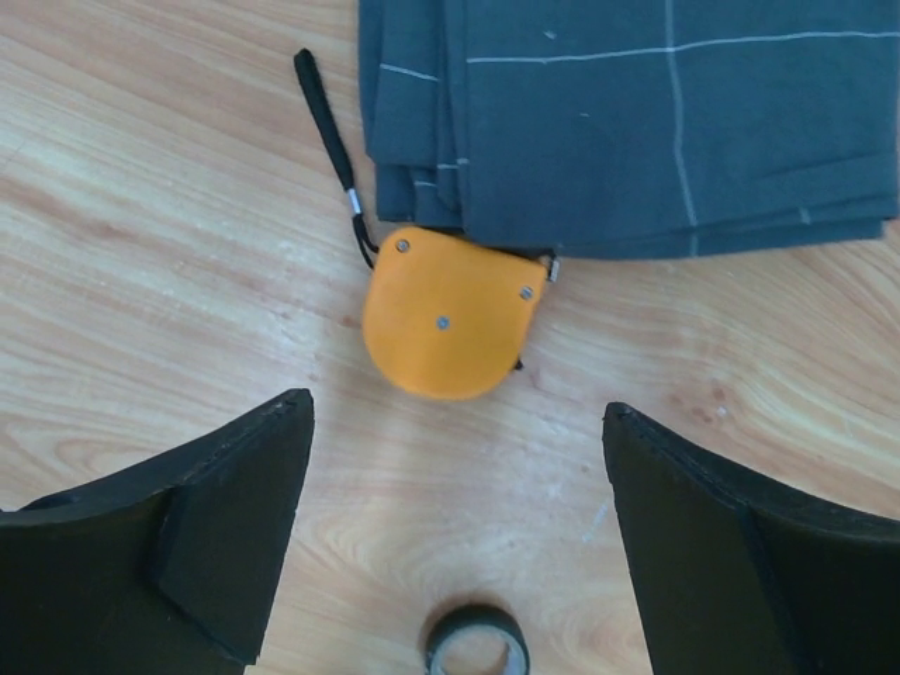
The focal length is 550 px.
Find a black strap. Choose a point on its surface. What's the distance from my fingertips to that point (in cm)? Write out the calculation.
Where the fingertips would meet: pixel (455, 410), depth ≈ 14.9 cm
Black strap: pixel (326, 134), depth ≈ 20.0 cm
Ahead = object depth − fingertip depth = 20.0 − 14.9 = 5.1 cm
Right of the fingertips ≈ -4.7 cm
Down from the fingertips ≈ -9.5 cm
Total distance = √(ahead² + right² + down²) = √(5.1² + (-4.7)² + (-9.5)²) = 11.8 cm
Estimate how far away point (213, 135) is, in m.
0.200
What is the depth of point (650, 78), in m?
0.190
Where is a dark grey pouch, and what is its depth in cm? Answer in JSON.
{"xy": [633, 127], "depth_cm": 18.9}
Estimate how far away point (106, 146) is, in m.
0.197
